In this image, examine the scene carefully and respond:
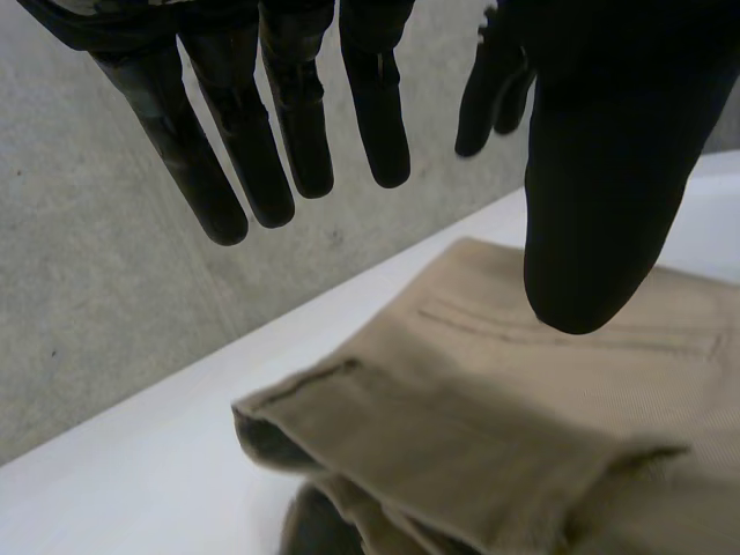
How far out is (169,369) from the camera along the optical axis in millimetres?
666

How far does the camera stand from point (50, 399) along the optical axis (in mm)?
603

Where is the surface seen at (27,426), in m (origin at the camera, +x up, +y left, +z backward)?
(-0.192, 0.455, -0.594)

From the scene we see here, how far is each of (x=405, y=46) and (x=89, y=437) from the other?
0.75 meters

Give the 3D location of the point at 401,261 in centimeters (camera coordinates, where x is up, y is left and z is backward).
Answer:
(3.3, -5.1, -76.2)

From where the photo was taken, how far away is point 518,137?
0.92 meters

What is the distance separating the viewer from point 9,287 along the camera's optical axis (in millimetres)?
570

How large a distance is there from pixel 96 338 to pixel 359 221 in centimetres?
43.0

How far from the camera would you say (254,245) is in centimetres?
70.4

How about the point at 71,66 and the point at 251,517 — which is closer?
the point at 251,517

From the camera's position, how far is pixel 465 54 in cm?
83.6

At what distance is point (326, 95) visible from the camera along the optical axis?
728 mm

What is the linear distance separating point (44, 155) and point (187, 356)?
324 millimetres

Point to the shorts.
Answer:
[487, 405]

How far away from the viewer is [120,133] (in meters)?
0.61

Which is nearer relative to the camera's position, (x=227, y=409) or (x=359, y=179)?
(x=227, y=409)

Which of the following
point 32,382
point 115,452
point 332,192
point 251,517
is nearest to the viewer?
point 251,517

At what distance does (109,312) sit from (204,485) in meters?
0.35
